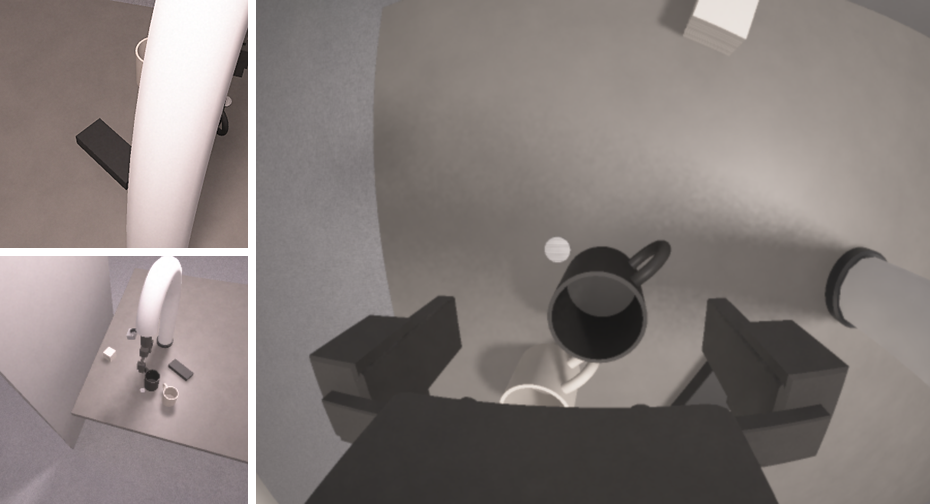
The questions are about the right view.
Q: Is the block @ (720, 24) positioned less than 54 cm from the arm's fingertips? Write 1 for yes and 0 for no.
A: 1
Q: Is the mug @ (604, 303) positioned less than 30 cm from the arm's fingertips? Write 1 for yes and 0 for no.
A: 1
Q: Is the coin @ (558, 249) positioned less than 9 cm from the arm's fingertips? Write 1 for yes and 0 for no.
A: 0
